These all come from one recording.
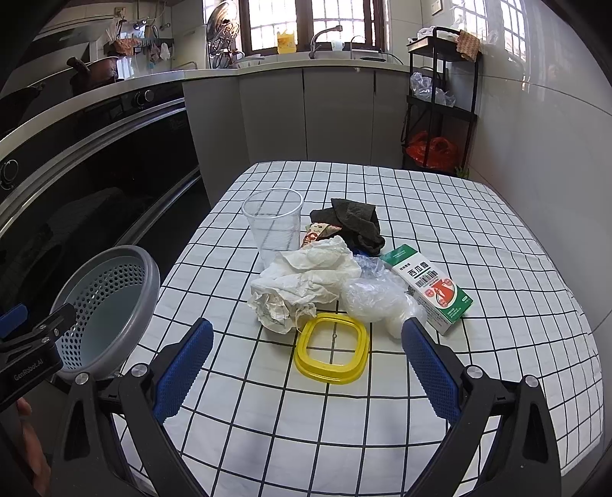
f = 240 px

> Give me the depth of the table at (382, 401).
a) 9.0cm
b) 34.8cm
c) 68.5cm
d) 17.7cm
d
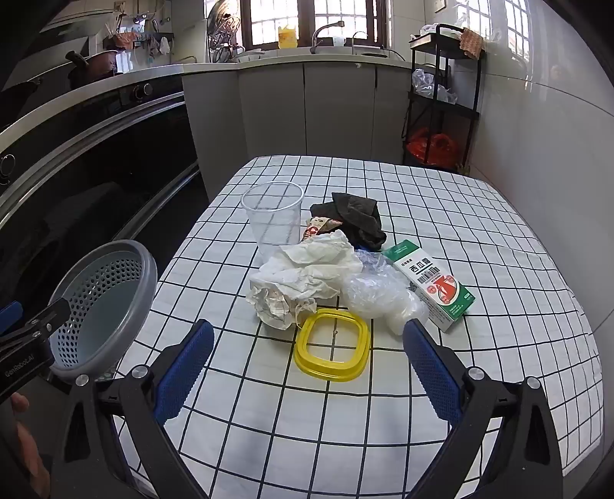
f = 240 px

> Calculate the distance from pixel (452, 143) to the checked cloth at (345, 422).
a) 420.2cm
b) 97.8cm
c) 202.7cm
b
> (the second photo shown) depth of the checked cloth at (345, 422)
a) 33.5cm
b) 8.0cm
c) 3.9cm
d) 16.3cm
d
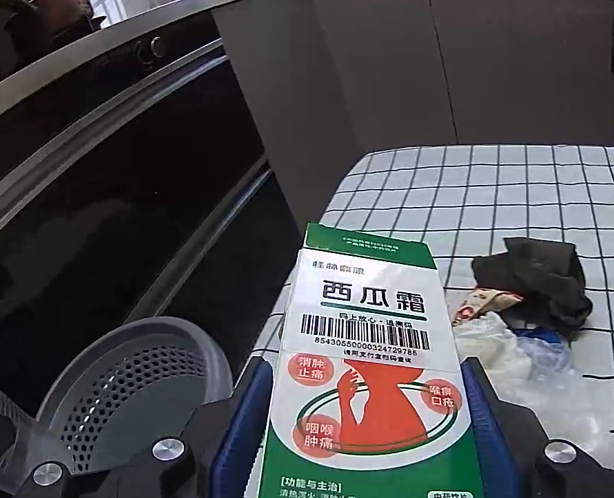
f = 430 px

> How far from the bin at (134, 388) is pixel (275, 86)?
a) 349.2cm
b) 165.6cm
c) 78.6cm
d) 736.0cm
c
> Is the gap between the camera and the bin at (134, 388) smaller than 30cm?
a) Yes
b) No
b
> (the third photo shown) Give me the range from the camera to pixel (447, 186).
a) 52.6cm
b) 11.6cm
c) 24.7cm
a
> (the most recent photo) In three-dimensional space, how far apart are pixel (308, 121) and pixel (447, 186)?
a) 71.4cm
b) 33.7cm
a
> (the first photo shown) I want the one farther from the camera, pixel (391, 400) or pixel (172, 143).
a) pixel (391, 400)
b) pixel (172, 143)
b
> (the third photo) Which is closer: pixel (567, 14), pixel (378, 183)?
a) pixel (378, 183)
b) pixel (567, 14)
a
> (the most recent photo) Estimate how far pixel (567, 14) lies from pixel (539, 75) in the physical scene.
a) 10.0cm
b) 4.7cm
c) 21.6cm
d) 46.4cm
c
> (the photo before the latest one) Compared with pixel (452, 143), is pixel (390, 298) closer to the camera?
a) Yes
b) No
a
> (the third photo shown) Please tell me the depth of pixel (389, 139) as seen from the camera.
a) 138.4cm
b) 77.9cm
a
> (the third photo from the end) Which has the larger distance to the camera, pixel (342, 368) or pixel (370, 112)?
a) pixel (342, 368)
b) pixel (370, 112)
b
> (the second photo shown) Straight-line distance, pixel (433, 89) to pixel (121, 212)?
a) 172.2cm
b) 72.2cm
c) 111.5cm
c
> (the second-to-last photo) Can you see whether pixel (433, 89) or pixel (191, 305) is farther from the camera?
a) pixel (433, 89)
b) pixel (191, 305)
a
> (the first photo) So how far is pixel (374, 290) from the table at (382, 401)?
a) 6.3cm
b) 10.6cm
b
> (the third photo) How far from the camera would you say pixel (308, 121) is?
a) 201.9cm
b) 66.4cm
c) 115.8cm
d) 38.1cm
c
